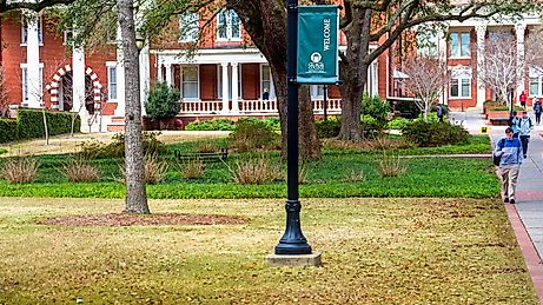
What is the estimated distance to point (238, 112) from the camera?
62.4 m

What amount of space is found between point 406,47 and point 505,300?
3549 cm

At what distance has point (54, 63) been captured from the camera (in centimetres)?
6332

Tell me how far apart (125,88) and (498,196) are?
7.99 metres

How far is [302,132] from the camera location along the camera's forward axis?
32007 millimetres

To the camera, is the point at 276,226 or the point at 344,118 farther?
the point at 344,118

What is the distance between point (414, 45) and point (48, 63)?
70.8ft

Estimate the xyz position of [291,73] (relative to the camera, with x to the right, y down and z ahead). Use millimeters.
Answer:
(219, -865, 12853)

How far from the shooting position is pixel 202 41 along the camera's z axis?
137 ft

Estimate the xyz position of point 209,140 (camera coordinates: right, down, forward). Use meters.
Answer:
(-2.40, -0.45, 45.13)

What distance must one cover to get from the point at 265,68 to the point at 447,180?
39547 millimetres

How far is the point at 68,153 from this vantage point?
39.6 meters

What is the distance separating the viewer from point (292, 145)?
13.0 meters

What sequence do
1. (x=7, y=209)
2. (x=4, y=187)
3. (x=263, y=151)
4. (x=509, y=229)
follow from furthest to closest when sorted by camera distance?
(x=263, y=151), (x=4, y=187), (x=7, y=209), (x=509, y=229)

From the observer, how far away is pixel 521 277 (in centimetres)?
1198

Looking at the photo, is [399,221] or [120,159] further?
[120,159]

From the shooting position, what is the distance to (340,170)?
29435 mm

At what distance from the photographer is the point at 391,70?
7278cm

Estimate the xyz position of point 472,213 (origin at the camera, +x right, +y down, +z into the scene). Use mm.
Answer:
(3302, 1004, 19286)

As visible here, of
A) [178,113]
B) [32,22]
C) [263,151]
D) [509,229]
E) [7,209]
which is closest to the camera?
[509,229]

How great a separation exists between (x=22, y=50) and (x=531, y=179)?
42.3 metres

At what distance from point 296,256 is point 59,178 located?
54.5 ft

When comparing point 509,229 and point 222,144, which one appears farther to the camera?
point 222,144
